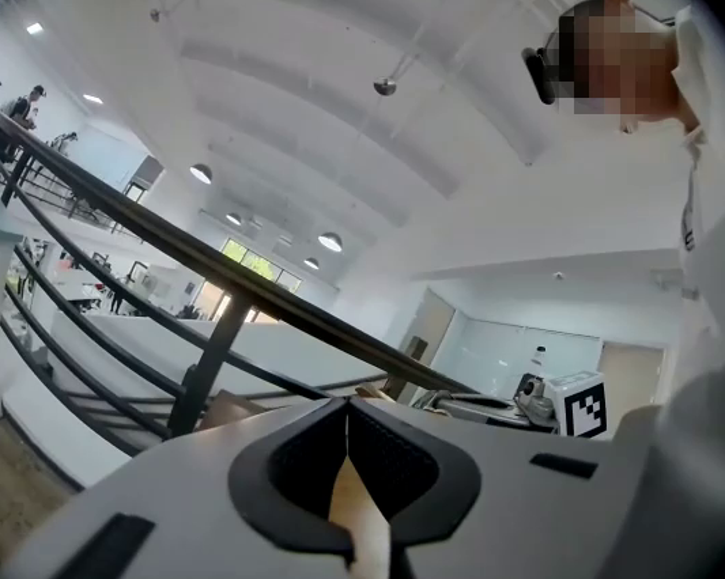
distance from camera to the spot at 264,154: 3.9 metres
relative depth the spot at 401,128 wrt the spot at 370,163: -0.8 metres
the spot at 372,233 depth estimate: 5.4 metres
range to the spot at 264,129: 3.4 metres
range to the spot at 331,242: 4.0 metres
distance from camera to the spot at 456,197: 3.1 metres
